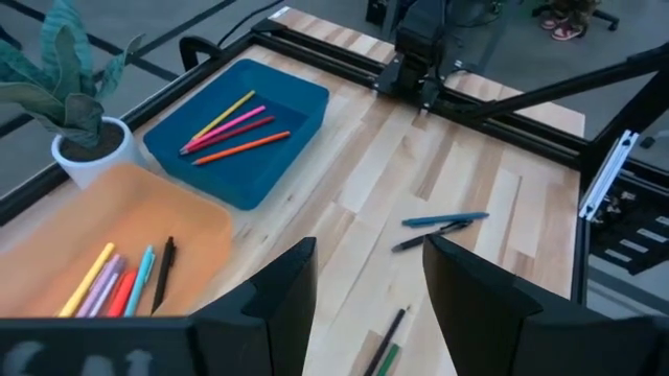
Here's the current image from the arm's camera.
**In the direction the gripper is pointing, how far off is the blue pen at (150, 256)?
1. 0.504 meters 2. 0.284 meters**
2

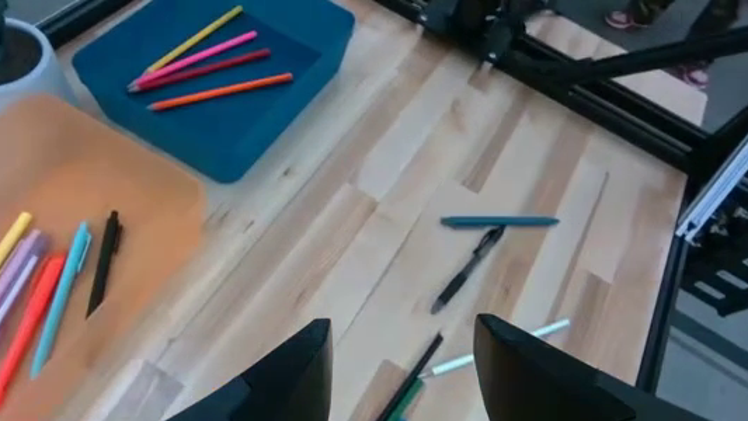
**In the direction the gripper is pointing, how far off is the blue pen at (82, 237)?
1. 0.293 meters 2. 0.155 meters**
1

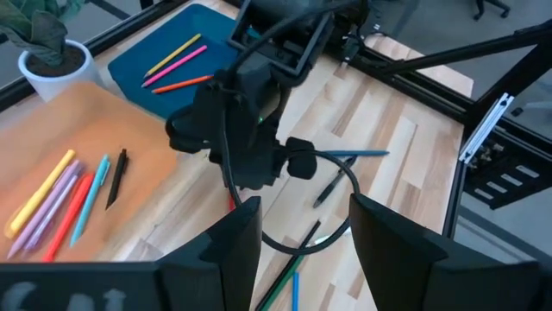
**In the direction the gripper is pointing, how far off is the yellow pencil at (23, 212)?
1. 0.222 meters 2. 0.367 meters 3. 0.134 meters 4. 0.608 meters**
1

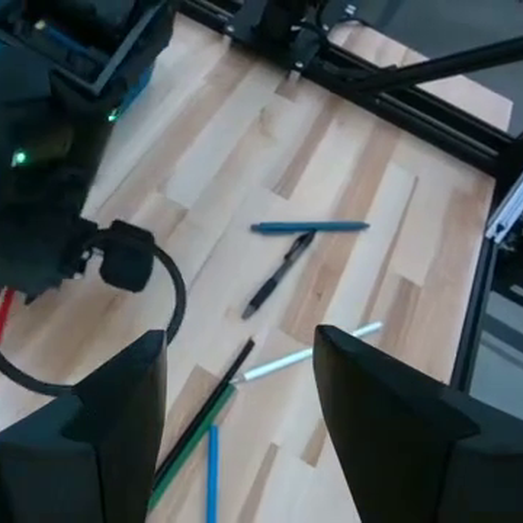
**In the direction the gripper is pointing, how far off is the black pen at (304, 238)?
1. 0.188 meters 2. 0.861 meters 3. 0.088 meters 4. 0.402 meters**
4

